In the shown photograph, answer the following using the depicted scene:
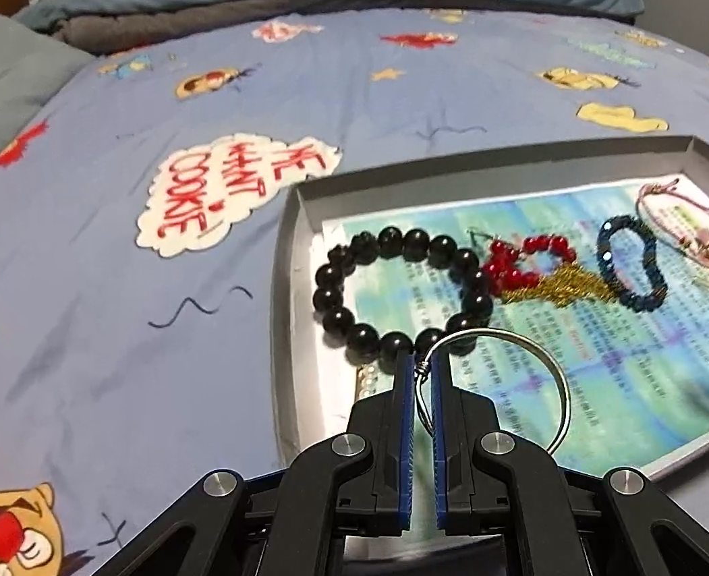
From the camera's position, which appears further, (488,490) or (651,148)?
(651,148)

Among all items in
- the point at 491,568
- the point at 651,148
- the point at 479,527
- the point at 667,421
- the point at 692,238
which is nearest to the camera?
the point at 479,527

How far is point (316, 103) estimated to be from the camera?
1.291ft

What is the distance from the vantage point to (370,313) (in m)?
0.193

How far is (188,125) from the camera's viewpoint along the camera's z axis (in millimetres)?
384

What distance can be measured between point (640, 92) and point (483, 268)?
0.429 m

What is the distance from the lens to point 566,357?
0.160m

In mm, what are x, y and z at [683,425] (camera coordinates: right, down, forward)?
(130, 60, 123)

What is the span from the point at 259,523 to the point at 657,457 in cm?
14.2

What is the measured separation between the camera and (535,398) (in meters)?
0.150

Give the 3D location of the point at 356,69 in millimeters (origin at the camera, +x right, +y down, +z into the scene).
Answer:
(-6, -276, 477)

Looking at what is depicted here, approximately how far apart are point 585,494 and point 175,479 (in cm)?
14.2

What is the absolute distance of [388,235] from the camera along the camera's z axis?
0.217 metres

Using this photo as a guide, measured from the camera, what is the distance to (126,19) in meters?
0.778

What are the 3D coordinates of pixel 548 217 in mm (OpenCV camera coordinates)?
(113, -41, 224)

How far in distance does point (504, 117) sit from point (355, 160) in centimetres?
15.2

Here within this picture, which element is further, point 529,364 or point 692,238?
point 692,238

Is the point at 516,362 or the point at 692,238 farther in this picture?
the point at 692,238

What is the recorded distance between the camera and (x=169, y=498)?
13.4cm

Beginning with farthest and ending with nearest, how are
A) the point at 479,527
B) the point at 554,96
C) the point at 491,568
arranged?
the point at 554,96
the point at 491,568
the point at 479,527

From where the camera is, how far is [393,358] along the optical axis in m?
0.167

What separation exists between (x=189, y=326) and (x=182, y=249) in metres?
0.064
